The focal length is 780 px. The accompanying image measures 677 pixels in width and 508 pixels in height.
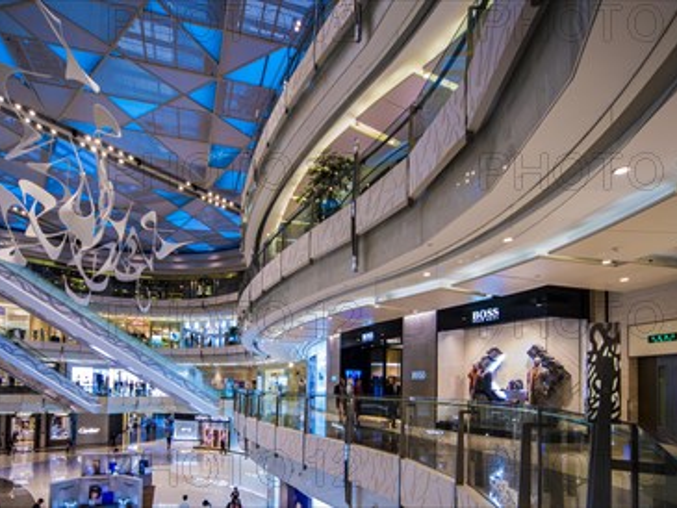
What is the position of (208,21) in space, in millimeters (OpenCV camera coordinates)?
(-2859, -5122, 16993)

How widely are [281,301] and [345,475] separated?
7006 mm

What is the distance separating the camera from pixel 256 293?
62.5 ft

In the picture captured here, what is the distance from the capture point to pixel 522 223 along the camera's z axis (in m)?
8.29

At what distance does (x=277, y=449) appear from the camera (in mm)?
14052

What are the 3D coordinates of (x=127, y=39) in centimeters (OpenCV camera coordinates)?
(-492, -498, 1785)

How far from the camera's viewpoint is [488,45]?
20.3 feet

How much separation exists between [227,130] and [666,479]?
20.9m

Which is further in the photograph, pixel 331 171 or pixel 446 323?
pixel 446 323

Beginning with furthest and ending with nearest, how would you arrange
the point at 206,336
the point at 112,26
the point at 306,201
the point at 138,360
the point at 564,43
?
1. the point at 206,336
2. the point at 138,360
3. the point at 112,26
4. the point at 306,201
5. the point at 564,43

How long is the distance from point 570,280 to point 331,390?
42.0 feet

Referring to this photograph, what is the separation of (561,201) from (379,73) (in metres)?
4.84

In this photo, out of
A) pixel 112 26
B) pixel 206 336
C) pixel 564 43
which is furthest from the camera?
pixel 206 336

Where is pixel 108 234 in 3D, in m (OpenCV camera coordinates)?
(-12.72, -1.08, 42.37)

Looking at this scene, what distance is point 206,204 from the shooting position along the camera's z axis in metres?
34.0

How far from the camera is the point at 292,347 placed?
29.0 metres

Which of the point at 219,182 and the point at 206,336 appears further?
the point at 206,336

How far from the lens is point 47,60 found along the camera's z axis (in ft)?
63.1

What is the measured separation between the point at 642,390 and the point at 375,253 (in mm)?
5822

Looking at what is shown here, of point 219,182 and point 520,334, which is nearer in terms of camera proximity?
point 520,334

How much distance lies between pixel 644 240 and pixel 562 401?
6.00 meters

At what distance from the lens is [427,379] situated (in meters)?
18.4

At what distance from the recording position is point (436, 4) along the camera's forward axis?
9.01m
